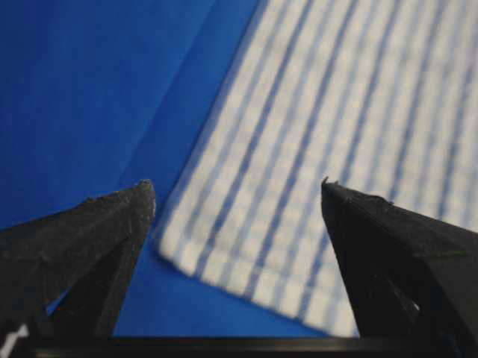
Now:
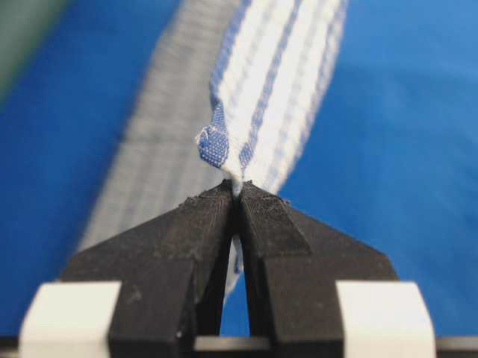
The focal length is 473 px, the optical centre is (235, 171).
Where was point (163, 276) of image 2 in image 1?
on the gripper
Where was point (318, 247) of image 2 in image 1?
on the gripper
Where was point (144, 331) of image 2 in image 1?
on the gripper
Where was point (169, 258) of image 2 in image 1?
on the gripper
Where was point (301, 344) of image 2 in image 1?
on the gripper
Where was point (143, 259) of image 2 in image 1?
on the gripper
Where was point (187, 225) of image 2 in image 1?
on the gripper
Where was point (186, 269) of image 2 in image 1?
on the gripper
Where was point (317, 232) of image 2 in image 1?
on the gripper
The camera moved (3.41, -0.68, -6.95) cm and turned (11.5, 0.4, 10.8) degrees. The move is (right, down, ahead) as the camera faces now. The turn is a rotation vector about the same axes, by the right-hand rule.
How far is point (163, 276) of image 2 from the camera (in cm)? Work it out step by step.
In image 1: it moves with the camera, so can't triangulate
Estimated depth ≈ 8.1 cm
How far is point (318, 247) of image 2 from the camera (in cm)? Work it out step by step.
In image 1: it moves with the camera, so can't triangulate
Estimated depth ≈ 9.3 cm
